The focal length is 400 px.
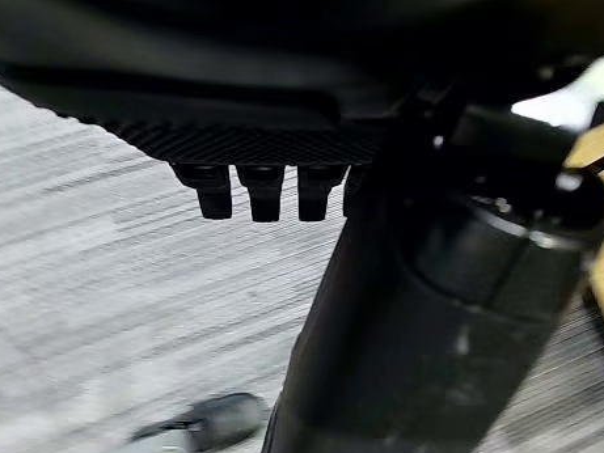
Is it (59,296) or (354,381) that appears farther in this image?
(59,296)

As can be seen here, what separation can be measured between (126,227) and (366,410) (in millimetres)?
617

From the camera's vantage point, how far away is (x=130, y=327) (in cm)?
57.1

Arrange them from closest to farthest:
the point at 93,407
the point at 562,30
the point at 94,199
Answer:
the point at 562,30, the point at 93,407, the point at 94,199

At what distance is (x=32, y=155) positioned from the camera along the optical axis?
0.628 meters

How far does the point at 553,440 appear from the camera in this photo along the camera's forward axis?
2.018ft

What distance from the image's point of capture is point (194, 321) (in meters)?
0.584

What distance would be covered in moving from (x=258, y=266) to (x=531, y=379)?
48.1 centimetres

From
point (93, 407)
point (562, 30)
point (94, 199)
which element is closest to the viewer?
point (562, 30)

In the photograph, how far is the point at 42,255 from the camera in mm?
586

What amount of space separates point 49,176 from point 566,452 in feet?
3.031

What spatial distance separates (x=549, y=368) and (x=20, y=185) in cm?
88.9

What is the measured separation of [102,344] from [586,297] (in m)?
0.787

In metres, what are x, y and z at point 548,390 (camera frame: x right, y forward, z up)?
(0.402, 0.635, -0.269)

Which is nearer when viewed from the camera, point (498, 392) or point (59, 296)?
point (498, 392)

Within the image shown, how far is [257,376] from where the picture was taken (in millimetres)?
573

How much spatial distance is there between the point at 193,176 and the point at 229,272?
1.651ft

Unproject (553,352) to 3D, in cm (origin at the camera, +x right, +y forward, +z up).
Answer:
(41.9, 65.3, -21.1)

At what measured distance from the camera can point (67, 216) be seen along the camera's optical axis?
607 millimetres

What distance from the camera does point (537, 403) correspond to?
62.8 centimetres

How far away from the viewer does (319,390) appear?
6.9cm

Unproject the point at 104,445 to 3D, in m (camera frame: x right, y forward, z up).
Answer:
(-0.273, 0.521, -0.303)

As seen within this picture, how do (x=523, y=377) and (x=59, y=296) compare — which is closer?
(x=523, y=377)
